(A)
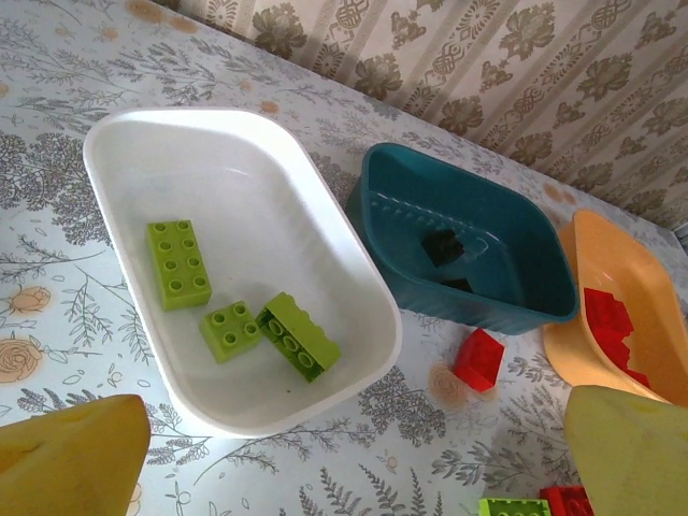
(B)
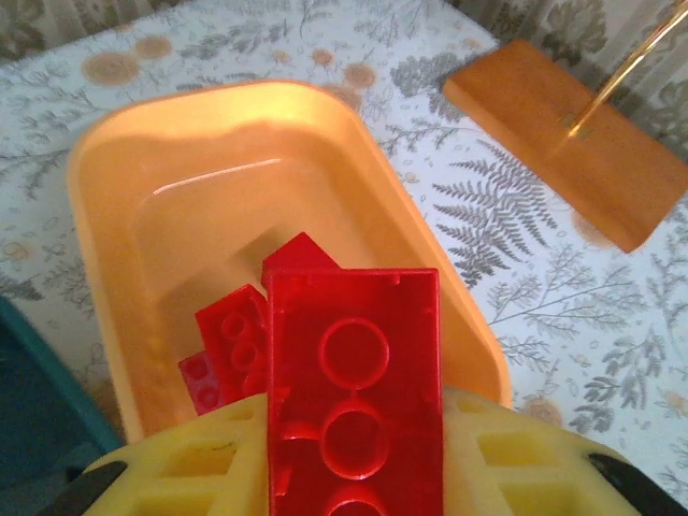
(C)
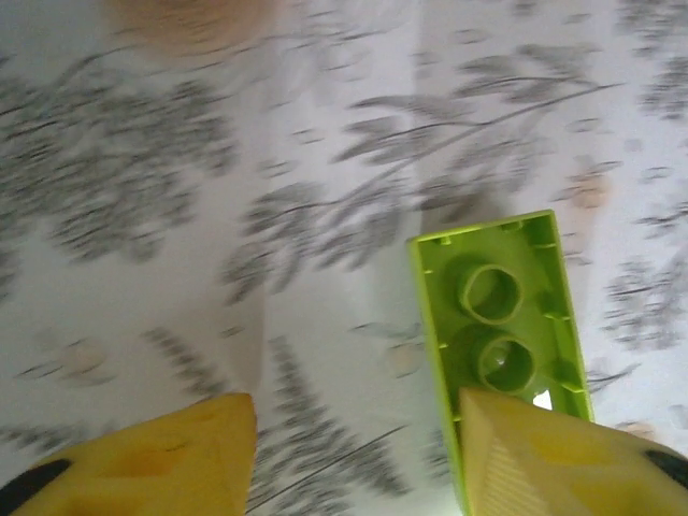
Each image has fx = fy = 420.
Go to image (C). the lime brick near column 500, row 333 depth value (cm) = 10
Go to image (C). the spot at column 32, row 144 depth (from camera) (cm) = 9
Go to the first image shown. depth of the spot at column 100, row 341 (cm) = 27
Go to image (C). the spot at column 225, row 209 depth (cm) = 10
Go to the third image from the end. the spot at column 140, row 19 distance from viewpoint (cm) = 45
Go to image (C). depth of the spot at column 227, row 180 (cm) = 10
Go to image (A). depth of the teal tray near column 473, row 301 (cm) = 35
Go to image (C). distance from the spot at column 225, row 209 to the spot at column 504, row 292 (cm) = 7
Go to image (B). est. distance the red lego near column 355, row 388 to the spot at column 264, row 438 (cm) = 2
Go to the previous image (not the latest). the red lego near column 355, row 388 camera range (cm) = 7
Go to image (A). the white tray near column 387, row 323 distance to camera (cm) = 30
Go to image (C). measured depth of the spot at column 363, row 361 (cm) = 10
